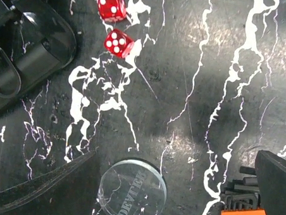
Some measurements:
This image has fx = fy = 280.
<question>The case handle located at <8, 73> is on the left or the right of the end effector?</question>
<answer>Left, I think.</answer>
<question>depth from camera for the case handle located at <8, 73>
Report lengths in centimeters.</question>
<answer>22.4 centimetres from the camera.</answer>
